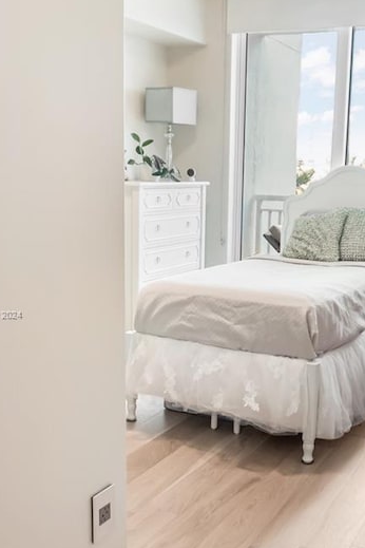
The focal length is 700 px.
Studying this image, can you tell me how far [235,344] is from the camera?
319cm

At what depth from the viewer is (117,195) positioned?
1658 millimetres

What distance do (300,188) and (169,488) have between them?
3.18 metres

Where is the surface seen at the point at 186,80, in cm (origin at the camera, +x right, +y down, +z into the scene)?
(3, -151, 562)

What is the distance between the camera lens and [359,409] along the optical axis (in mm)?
3336

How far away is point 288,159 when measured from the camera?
17.9 feet

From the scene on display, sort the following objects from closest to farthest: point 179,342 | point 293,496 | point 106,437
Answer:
point 106,437, point 293,496, point 179,342

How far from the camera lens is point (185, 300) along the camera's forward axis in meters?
3.34

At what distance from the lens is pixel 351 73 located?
511 cm

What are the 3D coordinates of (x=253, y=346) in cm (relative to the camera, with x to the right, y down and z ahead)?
(32, 33, 314)

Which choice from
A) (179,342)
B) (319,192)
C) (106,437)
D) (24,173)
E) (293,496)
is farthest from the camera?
(319,192)

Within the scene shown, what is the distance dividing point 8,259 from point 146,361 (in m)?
2.15

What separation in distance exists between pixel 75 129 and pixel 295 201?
3.65 meters

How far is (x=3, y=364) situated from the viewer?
137 cm

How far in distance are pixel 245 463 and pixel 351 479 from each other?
46cm

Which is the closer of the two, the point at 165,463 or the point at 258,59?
the point at 165,463

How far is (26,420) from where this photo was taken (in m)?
1.44

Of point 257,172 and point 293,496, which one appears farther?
point 257,172

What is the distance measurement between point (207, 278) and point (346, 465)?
1.13 meters

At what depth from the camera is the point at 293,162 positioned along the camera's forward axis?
17.8ft

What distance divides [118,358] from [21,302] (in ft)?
1.22

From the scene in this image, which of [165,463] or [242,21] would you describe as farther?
[242,21]

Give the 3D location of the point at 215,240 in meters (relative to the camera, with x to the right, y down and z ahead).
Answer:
(0.27, -0.27, 5.63)
